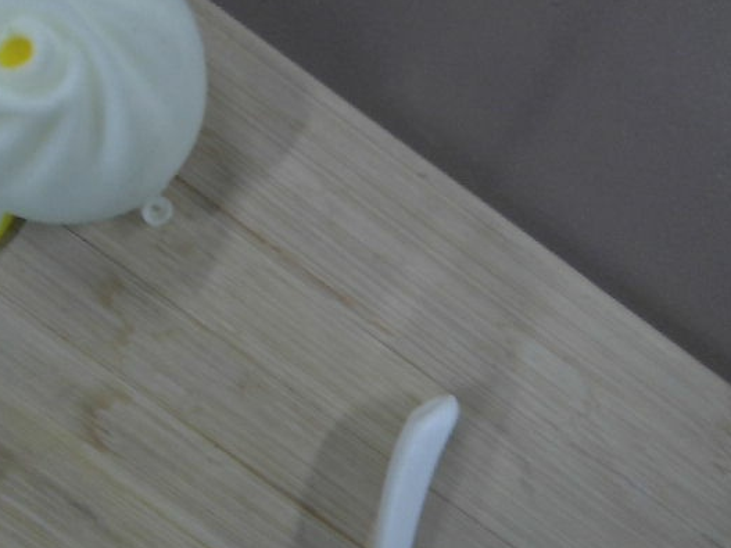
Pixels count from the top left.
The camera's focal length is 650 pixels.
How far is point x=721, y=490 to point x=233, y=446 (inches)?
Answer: 4.7
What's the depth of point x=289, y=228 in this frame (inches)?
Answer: 6.0
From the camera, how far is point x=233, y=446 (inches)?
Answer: 6.1
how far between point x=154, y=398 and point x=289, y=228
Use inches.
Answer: 2.1
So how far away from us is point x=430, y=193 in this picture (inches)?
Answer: 6.1
